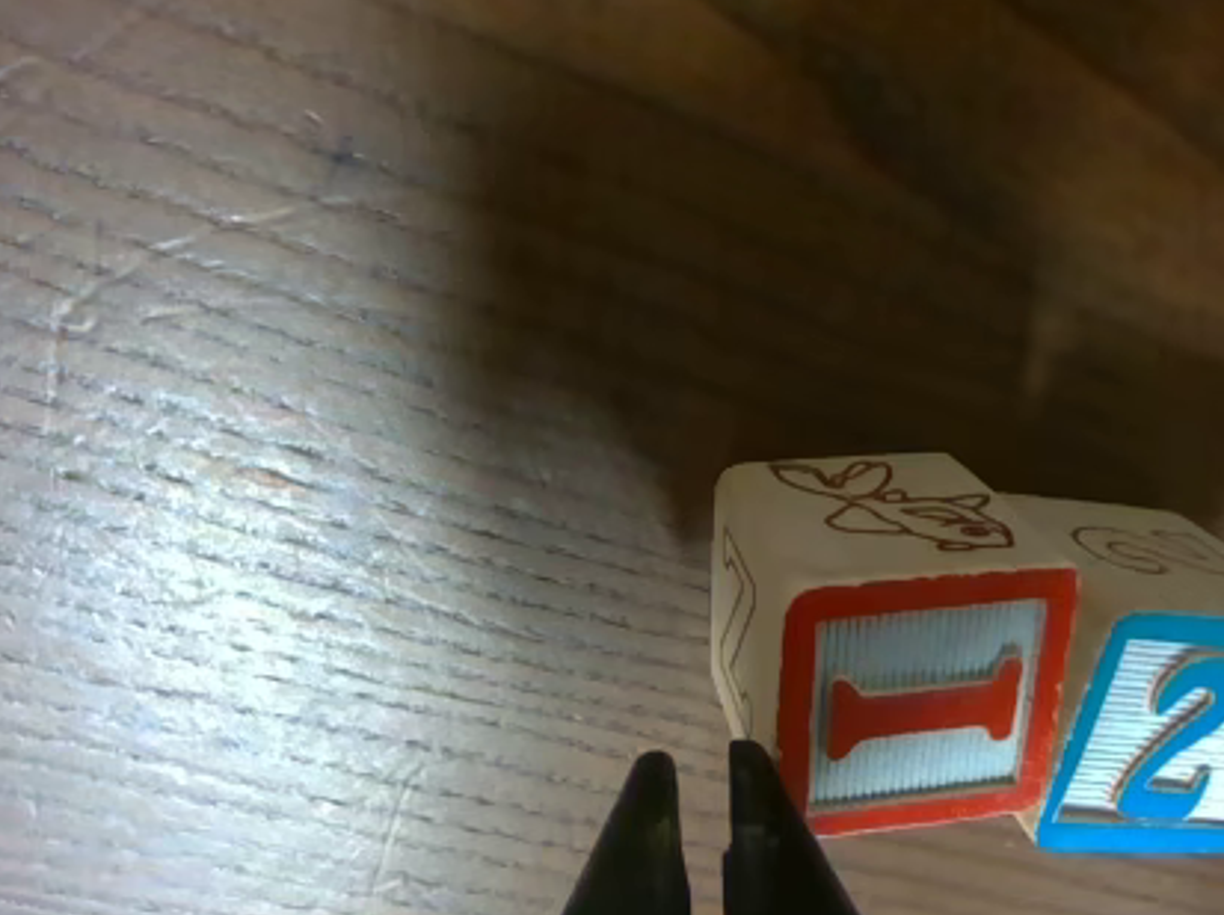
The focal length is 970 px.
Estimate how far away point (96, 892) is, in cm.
12.2
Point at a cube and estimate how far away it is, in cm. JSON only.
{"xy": [893, 596], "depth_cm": 9.1}
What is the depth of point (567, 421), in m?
0.109
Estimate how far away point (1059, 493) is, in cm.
12.3
